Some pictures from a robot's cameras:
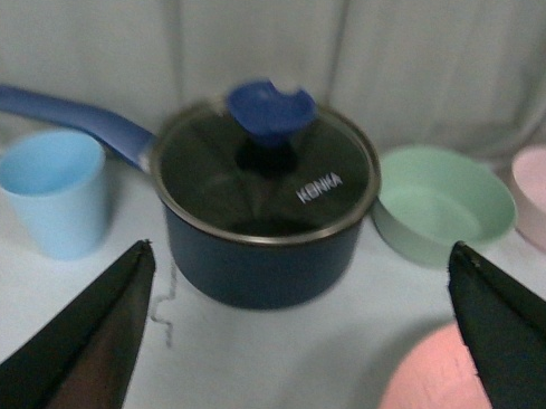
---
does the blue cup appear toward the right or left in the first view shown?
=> left
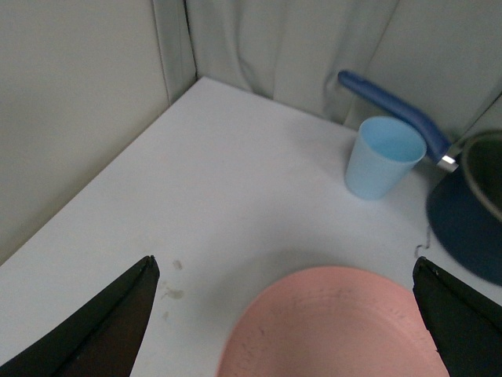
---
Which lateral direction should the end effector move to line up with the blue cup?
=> right
